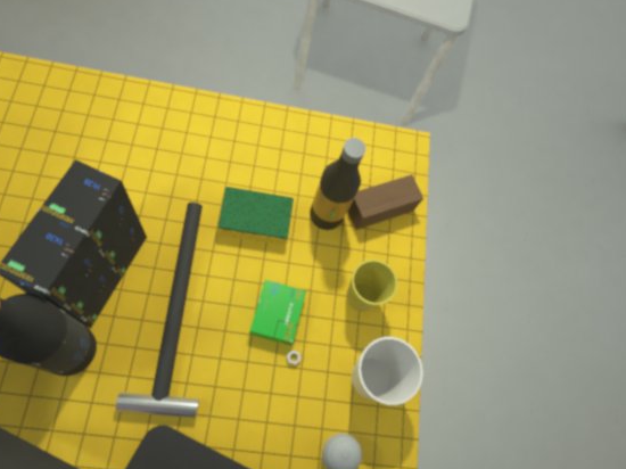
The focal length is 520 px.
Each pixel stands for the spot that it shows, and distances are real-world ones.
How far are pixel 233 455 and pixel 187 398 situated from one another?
0.11 m

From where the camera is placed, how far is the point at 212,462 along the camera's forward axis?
0.74 metres

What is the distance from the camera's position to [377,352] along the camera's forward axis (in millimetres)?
791

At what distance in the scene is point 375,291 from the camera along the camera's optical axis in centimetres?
85.5

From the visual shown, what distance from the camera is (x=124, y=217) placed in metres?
0.72

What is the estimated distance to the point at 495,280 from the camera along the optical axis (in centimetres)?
160.2

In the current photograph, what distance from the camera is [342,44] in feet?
6.03

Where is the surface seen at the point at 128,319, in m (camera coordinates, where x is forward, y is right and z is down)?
(0.799, -0.279, 0.129)

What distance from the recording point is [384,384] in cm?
81.4

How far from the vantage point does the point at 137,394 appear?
746mm

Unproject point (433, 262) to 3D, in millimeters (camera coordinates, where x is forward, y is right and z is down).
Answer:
(1594, 372, 87)

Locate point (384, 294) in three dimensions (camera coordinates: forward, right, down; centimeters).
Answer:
(81.5, 11.3, 9.4)

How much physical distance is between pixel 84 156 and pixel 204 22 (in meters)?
1.08

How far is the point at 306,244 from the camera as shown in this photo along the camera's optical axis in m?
0.88
